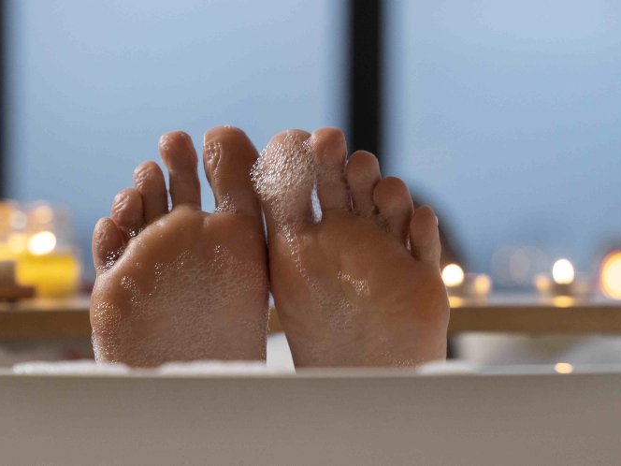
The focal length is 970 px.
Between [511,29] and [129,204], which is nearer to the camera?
[129,204]

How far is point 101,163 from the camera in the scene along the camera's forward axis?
2970mm

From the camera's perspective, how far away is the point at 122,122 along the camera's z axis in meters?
2.97

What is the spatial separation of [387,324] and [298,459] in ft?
0.90

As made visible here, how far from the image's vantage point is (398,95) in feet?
9.70

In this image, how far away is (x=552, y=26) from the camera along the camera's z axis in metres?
3.15

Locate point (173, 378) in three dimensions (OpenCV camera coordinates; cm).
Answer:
(-5, 6, 39)

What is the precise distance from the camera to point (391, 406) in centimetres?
39

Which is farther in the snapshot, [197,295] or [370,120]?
[370,120]

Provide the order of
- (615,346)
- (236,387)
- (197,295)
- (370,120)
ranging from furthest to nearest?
(370,120), (615,346), (197,295), (236,387)

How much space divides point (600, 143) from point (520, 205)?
0.36 metres

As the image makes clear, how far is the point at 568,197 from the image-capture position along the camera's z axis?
308 centimetres

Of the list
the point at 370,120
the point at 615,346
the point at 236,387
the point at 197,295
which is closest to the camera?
the point at 236,387

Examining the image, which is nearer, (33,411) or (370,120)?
(33,411)

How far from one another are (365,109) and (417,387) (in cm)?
259

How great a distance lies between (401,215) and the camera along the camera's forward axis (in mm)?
741

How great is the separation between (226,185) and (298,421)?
38 cm

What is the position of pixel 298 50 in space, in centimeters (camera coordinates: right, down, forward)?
(-4, -57, 301)

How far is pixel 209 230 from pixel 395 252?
136 mm

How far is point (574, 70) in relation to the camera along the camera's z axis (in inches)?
124

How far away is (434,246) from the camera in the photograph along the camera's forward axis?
706 mm

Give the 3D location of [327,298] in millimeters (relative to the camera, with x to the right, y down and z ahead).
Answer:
(12, 46, 683)

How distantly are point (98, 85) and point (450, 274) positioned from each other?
2.10 meters
